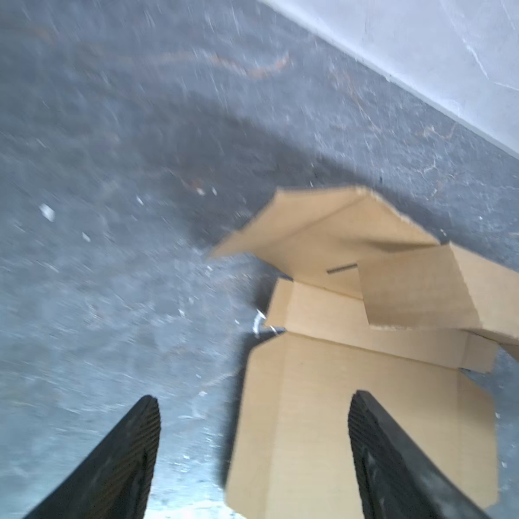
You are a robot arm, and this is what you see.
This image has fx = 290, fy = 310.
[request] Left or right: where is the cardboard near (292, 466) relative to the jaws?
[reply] Right.
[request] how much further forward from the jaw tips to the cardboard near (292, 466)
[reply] 0.098 m.
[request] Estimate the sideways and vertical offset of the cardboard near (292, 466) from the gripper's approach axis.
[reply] Right by 0.037 m, down by 0.211 m.
